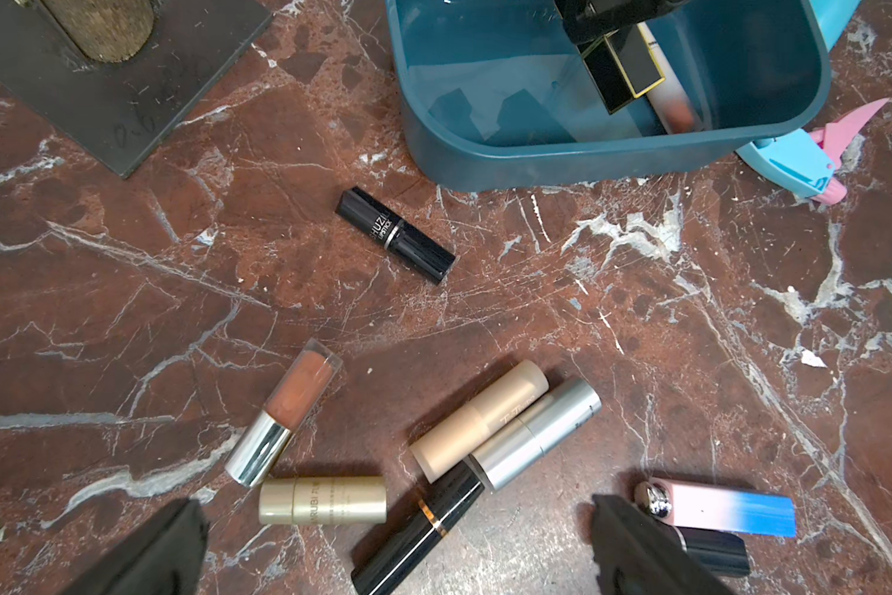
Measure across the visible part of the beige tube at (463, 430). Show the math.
Actual span ≈ 8.3 cm
Edges: (420, 465), (540, 370)
Span in the image = √((540 − 420)² + (465 − 370)²) = 153 px
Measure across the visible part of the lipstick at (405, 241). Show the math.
Actual span ≈ 7.5 cm
Edges: (342, 196), (447, 272)
Span in the image = √((447 − 342)² + (272 − 196)²) = 130 px
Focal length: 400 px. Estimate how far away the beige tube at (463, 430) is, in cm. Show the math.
Depth = focal length × actual span ÷ span in the image = 400 × 8.3 ÷ 153 = 21.7 cm
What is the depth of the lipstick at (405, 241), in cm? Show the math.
Depth = focal length × actual span ÷ span in the image = 400 × 7.5 ÷ 130 = 23.1 cm
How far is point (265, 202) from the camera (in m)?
0.249
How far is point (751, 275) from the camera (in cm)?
26.5
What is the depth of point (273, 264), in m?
0.241
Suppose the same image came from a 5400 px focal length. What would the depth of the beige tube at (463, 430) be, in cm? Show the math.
Depth = focal length × actual span ÷ span in the image = 5400 × 8.3 ÷ 153 = 292.9 cm
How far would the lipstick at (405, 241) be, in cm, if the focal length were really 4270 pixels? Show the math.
Depth = focal length × actual span ÷ span in the image = 4270 × 7.5 ÷ 130 = 246.3 cm
